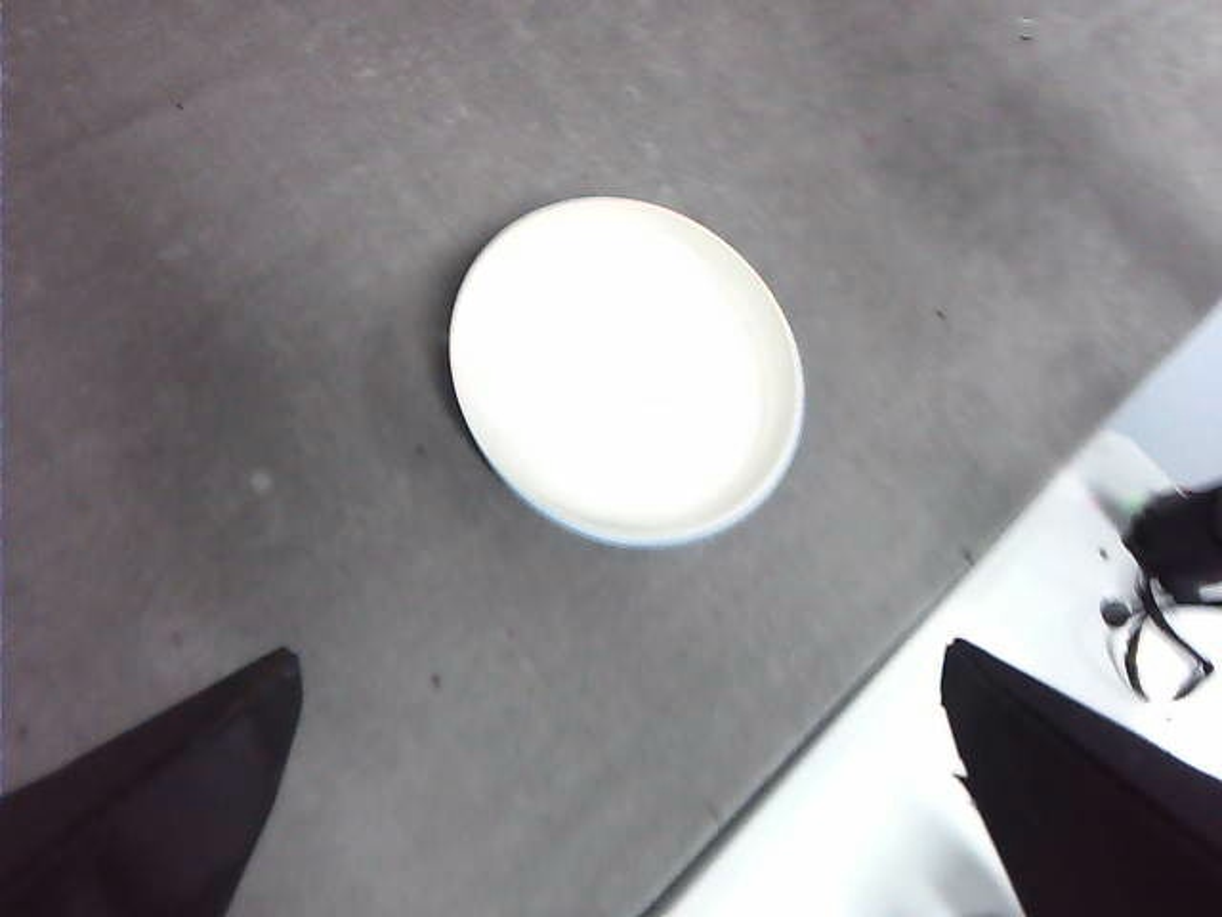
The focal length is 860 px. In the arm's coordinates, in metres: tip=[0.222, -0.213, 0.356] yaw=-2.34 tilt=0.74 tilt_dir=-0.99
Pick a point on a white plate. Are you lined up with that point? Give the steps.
White plate: at (627, 367)
Spot straight below the gripper: (496, 754)
Error right in the image ≈ 0.064 m
Error up in the image ≈ 0.213 m
Image right, in the arm's axes = (cos(yaw), sin(yaw)) = (cos(-2.34), sin(-2.34)) = (-0.696, -0.718)
Image up, in the arm's axes = (-sin(yaw), cos(yaw)) = (0.718, -0.696)
Move = error right × image right + error up × image up = 0.064 × (-0.696, -0.718) + 0.213 × (0.718, -0.696) = (0.108, -0.194) m
New position = tip + move = (0.222, -0.213) + (0.108, -0.194) = (0.330, -0.407) m
Length of the move = √(0.108² + (-0.194)²) = 0.222 m
Lined up (within 0.02 m)? 0.222 ≥ 0.02, so no
